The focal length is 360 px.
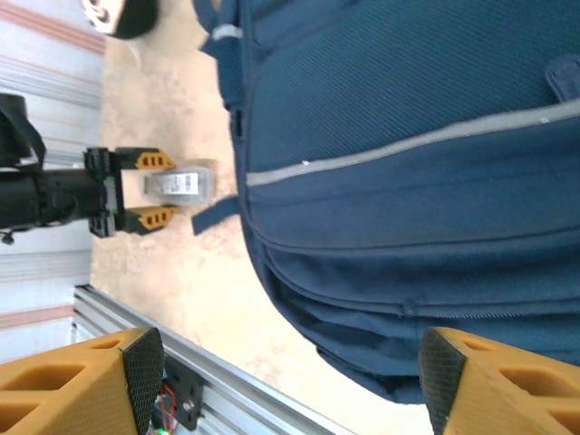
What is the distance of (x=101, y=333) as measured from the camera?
0.622m

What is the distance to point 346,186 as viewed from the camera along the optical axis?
213 millimetres

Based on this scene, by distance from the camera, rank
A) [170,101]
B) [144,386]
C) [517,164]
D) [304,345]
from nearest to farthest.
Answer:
1. [144,386]
2. [517,164]
3. [304,345]
4. [170,101]

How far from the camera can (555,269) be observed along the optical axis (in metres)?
0.150

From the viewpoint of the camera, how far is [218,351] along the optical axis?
43.1 centimetres

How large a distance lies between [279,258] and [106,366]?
0.589ft

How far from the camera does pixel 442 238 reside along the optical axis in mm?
180

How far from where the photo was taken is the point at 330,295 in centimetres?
22.0

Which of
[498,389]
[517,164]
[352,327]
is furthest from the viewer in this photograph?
[352,327]

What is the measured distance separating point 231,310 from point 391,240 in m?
0.272

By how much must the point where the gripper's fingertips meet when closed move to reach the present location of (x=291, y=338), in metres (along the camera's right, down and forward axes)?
(-0.001, 0.088, 0.266)

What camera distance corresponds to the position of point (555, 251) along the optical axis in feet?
0.491

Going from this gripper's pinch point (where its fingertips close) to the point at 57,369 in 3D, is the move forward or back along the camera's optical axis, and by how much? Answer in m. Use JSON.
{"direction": "back", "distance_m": 0.022}

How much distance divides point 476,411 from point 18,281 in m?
0.750

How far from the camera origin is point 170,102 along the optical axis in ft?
1.637

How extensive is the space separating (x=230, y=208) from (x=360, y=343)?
24.1cm

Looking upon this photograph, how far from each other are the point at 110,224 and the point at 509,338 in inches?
14.41

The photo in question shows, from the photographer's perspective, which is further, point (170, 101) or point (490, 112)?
point (170, 101)

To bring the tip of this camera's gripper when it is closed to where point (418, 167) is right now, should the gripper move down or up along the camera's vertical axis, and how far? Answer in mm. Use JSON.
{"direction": "up", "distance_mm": 62}

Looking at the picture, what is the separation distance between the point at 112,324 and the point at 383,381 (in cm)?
52.7

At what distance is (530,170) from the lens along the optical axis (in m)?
0.156

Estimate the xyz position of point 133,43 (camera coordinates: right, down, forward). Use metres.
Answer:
(-0.250, -0.275, 0.556)

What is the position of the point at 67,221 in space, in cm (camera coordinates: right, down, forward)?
(-22.1, 0.5, 34.6)

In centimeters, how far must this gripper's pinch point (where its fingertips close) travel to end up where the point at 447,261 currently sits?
11.5

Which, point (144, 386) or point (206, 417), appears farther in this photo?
point (206, 417)

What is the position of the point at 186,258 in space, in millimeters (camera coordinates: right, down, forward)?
(-141, 56, 473)

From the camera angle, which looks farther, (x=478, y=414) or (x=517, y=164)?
(x=517, y=164)
